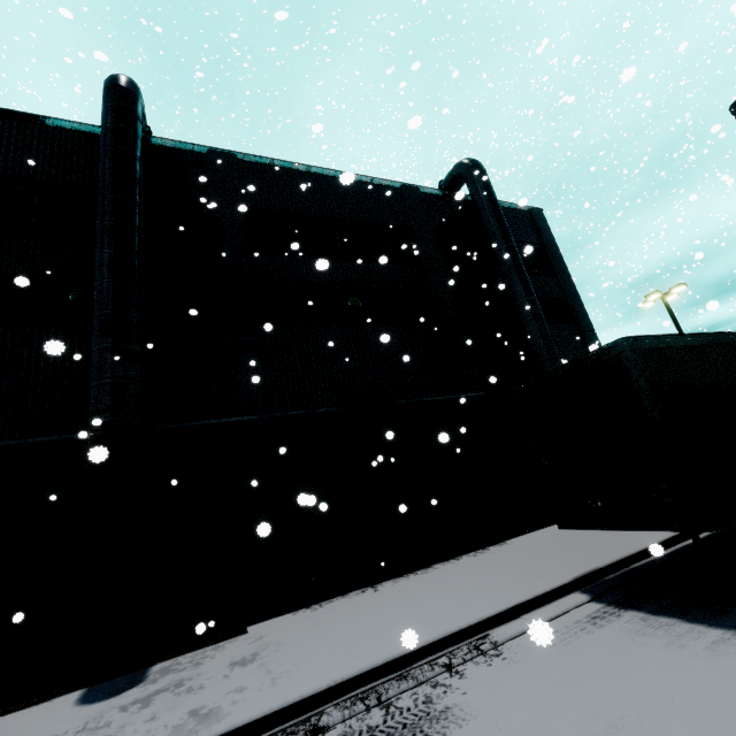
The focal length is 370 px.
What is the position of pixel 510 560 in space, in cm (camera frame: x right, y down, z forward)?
(360, 488, 932)

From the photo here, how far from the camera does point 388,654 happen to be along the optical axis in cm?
537

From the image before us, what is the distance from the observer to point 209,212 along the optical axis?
12562 millimetres

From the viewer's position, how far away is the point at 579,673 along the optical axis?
4.50m

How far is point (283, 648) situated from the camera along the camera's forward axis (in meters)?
6.64

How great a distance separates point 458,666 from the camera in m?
5.25

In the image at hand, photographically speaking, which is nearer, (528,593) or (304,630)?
(528,593)

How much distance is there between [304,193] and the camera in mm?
14375

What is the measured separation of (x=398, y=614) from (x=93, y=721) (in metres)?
4.92

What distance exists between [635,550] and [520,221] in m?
16.6

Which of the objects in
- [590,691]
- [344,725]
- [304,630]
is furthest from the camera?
[304,630]

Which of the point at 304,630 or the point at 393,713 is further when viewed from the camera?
the point at 304,630

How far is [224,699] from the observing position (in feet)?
16.9

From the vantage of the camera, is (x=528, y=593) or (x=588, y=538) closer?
(x=528, y=593)

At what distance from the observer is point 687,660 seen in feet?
14.0

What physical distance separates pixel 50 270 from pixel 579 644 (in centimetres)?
1403

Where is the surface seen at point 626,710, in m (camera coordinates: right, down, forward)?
(2.59, 3.44, 3.70)

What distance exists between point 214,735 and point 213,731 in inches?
1.5

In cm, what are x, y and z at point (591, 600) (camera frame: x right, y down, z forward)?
(395, 411, 649)

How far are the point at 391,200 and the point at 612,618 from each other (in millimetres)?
15582

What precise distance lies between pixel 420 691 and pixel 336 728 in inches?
45.0

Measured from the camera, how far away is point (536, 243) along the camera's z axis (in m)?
19.2

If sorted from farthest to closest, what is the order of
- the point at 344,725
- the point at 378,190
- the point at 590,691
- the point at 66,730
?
1. the point at 378,190
2. the point at 66,730
3. the point at 344,725
4. the point at 590,691
